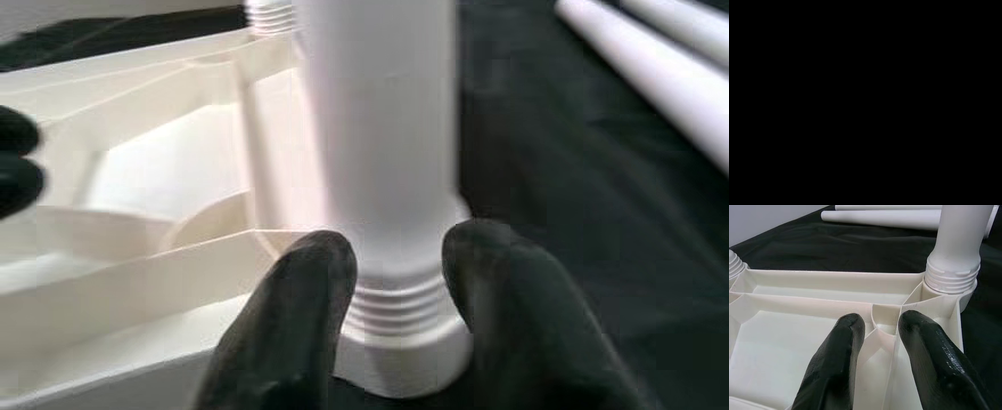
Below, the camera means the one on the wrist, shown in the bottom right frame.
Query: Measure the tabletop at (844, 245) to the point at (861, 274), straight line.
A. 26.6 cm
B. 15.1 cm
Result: B
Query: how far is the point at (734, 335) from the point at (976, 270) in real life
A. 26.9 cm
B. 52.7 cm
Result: A
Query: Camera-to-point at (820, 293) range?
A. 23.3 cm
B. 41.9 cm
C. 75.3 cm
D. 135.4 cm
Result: A
